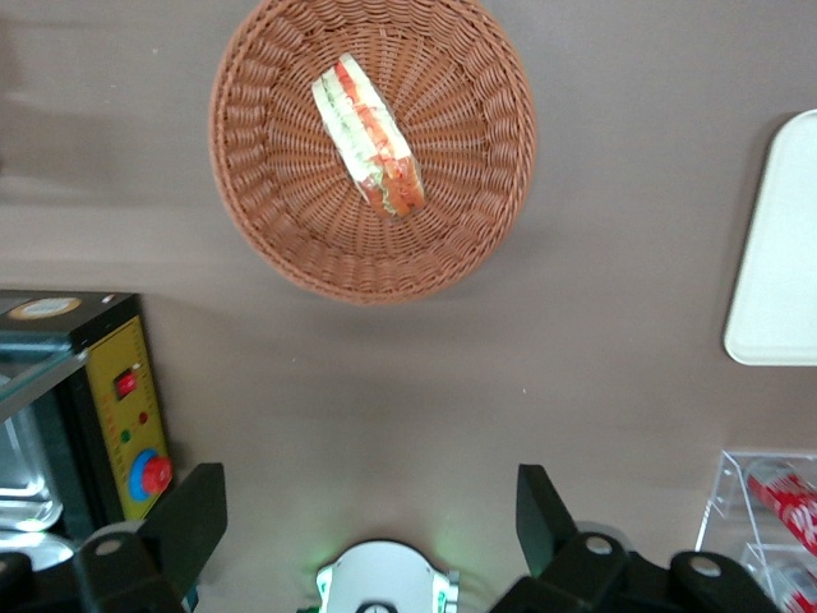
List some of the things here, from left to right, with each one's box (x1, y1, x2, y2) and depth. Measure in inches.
black and yellow oven: [0, 290, 172, 548]; 19.0 in
metal tray: [0, 406, 63, 531]; 21.1 in
brown wicker basket: [211, 0, 536, 304]; 18.2 in
wrapped sandwich: [313, 54, 425, 217]; 14.9 in
clear acrylic box: [696, 451, 817, 600]; 25.2 in
white plastic tray: [725, 110, 817, 365]; 21.2 in

